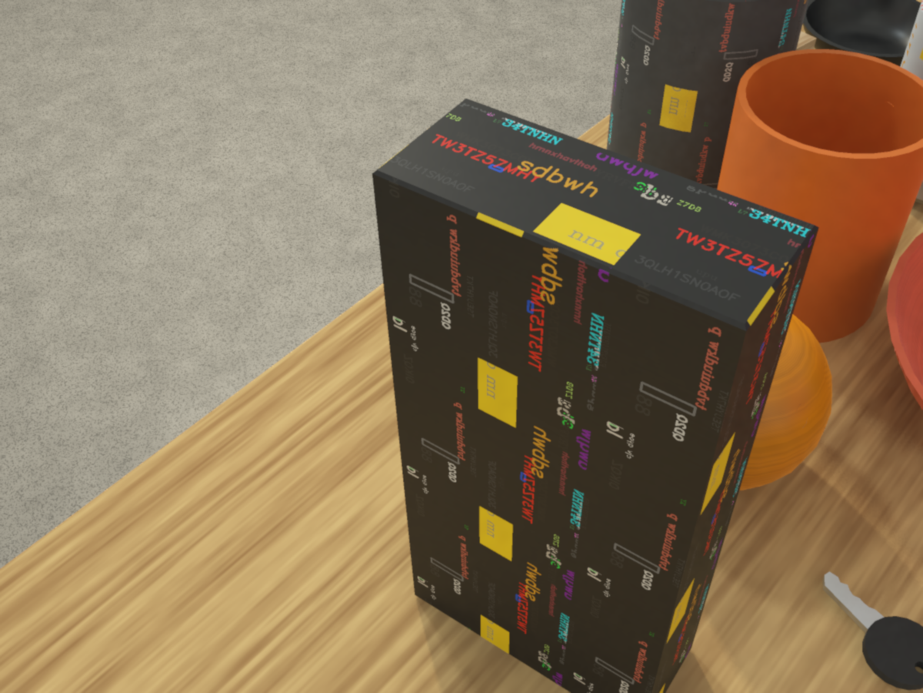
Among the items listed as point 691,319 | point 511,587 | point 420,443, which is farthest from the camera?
point 511,587

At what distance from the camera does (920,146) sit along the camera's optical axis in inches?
14.15

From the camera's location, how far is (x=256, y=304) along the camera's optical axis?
1.742 meters

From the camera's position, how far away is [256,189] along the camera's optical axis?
1.971 m

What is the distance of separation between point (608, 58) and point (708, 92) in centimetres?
195.5

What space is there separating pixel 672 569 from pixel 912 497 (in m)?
0.170

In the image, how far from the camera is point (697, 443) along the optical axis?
0.208 m

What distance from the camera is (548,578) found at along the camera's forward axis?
0.280 metres

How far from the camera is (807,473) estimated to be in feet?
1.232

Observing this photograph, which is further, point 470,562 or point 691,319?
point 470,562

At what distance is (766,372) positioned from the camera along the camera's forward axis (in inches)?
8.69

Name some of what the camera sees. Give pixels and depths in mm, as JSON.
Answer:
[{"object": "box", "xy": [574, 386], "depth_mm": 220}, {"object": "bowl", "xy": [862, 26], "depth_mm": 594}]

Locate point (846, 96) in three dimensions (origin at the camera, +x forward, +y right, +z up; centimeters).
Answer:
(41.6, 16.0, 10.4)

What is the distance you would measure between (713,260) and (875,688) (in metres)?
0.194

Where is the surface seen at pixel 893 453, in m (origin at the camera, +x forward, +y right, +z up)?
(0.381, 0.164, -0.041)

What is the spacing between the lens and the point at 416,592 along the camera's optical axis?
34.0cm

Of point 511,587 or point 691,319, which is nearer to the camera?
point 691,319

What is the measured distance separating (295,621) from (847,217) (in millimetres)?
247
